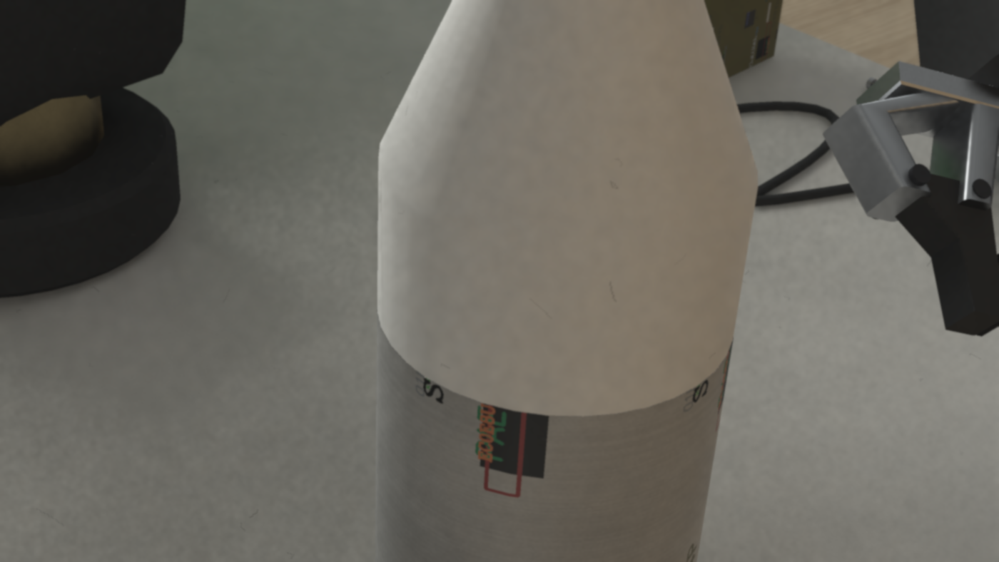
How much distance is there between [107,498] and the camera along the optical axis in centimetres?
48.0

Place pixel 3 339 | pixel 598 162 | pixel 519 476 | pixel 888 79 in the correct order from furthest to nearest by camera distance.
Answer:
pixel 3 339
pixel 888 79
pixel 519 476
pixel 598 162

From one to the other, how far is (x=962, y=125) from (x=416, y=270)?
128 millimetres

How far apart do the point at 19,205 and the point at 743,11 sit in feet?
1.271

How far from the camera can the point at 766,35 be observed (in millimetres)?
797

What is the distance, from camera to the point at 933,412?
542mm

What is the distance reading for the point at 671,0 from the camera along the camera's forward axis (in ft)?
0.863

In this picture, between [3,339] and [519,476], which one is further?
[3,339]

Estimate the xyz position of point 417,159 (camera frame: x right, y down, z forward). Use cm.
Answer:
(-1.5, -2.3, 27.6)

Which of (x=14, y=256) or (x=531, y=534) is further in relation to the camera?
(x=14, y=256)

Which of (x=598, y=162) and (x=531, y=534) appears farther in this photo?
(x=531, y=534)

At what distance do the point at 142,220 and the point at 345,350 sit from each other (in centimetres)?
10.7

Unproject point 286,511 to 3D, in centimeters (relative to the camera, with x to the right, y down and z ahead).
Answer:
(-6.9, 7.5, 47.9)

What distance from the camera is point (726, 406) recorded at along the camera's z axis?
539mm

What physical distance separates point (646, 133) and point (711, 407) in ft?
0.226

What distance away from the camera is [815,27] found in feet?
8.594

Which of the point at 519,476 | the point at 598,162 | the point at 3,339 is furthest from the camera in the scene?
the point at 3,339

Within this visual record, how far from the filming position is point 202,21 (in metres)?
0.814

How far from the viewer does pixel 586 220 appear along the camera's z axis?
0.863 feet

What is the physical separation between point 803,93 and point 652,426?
0.517 metres

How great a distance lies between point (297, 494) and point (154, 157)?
0.607 ft

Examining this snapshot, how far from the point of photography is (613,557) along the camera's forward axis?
30.6 cm

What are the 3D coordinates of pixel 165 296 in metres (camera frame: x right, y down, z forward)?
(-0.132, 0.006, 0.582)
